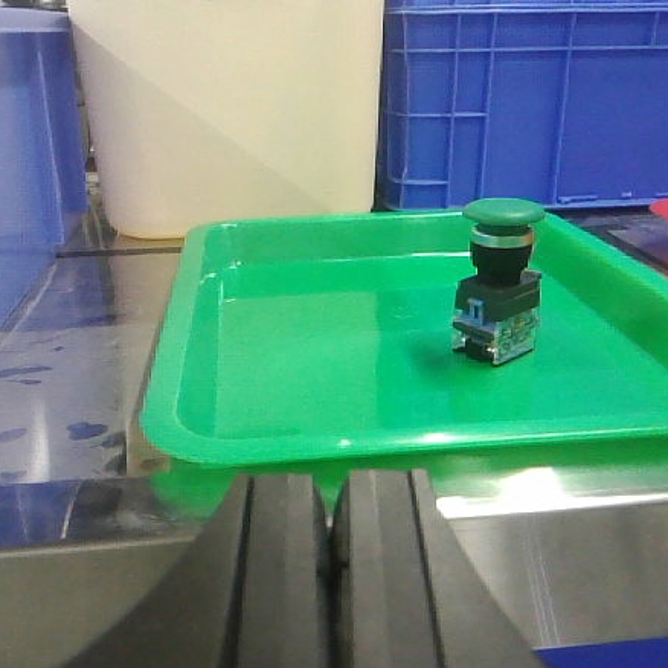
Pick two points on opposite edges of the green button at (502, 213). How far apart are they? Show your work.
Actual size ≈ 3.6 cm
Edge pixels: (464, 213), (545, 213)
Apparent size = 545 - 464 = 81 px
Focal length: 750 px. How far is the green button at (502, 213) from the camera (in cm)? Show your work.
Depth = focal length × actual size / apparent size = 750 × 3.6 / 81 = 33.3 cm
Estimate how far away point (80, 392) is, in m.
0.36
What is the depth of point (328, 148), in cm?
59.2
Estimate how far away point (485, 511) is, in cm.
23.1
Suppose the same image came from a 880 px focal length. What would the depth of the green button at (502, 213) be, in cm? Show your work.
Depth = focal length × actual size / apparent size = 880 × 3.6 / 81 = 39.1 cm
